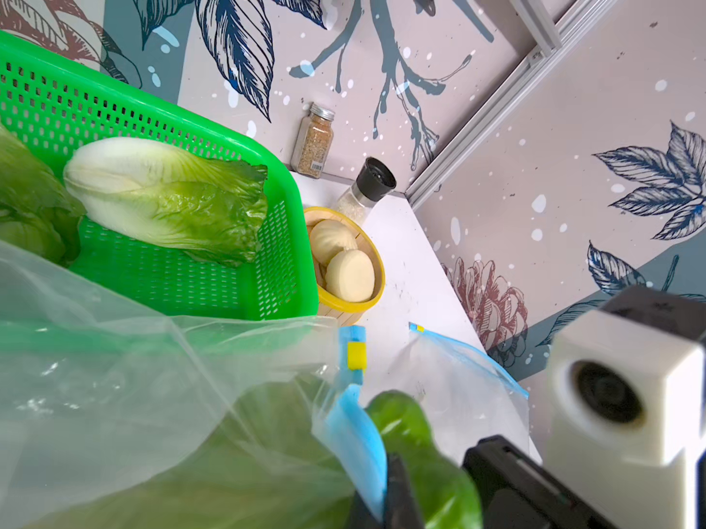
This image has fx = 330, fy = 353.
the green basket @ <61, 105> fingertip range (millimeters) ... 429
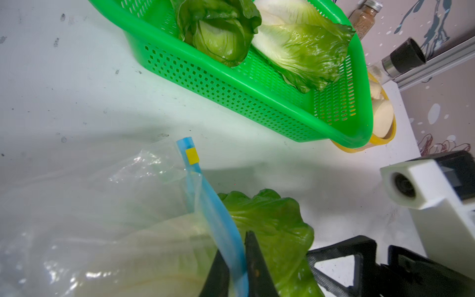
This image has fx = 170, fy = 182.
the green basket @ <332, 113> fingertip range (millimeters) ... 282
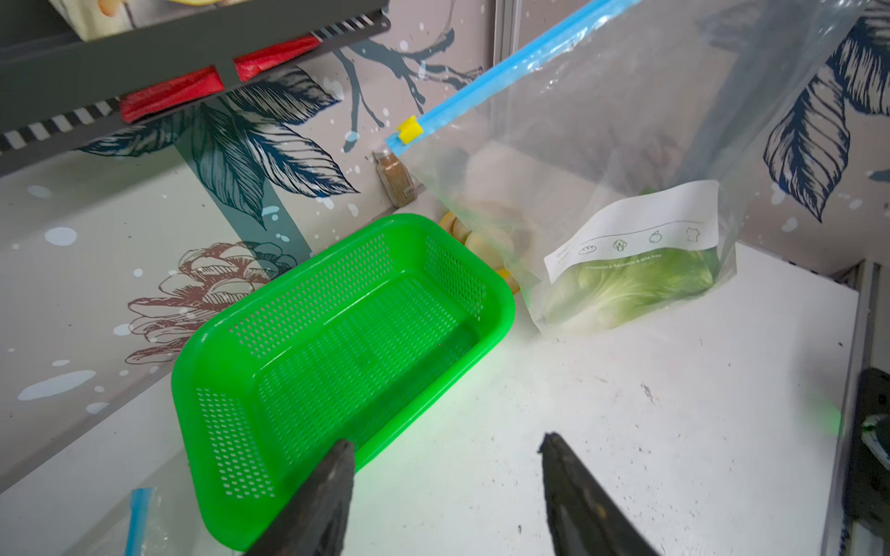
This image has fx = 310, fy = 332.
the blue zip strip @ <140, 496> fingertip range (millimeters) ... 347
